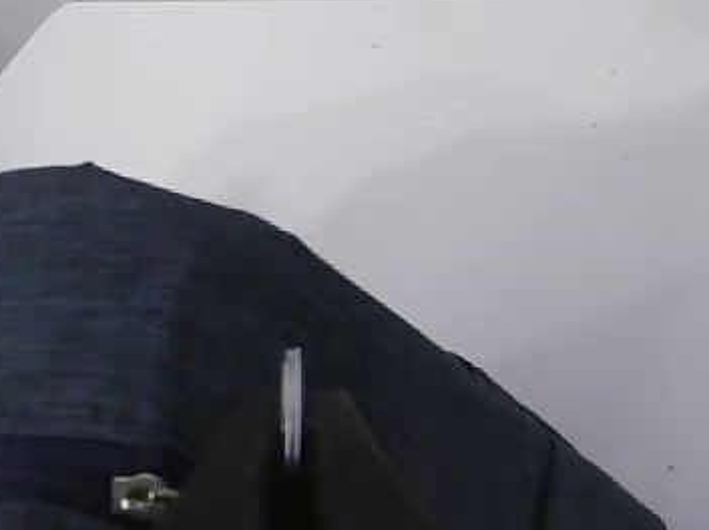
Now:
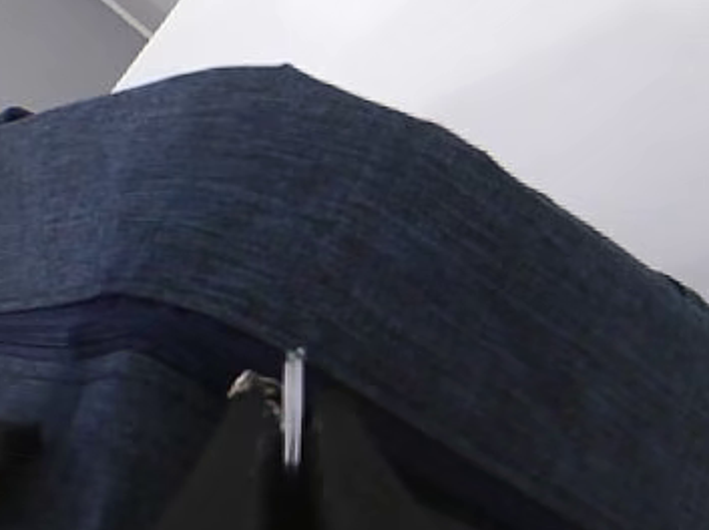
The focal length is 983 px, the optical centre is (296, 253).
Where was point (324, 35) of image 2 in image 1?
[110, 140]
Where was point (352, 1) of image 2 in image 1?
[137, 109]
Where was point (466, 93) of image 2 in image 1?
[230, 197]
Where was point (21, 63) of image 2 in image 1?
out of view
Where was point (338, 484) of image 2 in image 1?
on the gripper
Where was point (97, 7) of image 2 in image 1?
out of view
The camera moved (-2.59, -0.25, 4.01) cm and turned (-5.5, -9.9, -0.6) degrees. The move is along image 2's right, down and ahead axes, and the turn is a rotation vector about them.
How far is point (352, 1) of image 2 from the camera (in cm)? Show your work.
Same point in image 1: (137, 109)
Lens distortion: small
Without the rotation = (137, 109) rotated by (5.5, 9.9, 0.6) degrees = (309, 12)
Parallax in x = 309 - 352 = -43 px
Pixels from centre = 309 - 296 = 13 px
Depth = (focal length × move right - pixels from centre × move ahead) / parallax = (983 × (-2.59) - 13 × 4.01) / (-43) = (-2545.97 - 52.13) / (-43) = -2598.1 / (-43) = 60.4 cm
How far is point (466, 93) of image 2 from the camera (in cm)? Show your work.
Same point in image 1: (230, 197)
Lens distortion: small
Without the rotation = (230, 197) rotated by (5.5, 9.9, 0.6) degrees = (402, 101)
Parallax in x = 402 - 466 = -64 px
Pixels from centre = 402 - 296 = 106 px
Depth = (focal length × move right - pixels from centre × move ahead) / parallax = (983 × (-2.59) - 106 × 4.01) / (-64) = (-2545.97 - 425.06) / (-64) = -2971.03 / (-64) = 46.4 cm
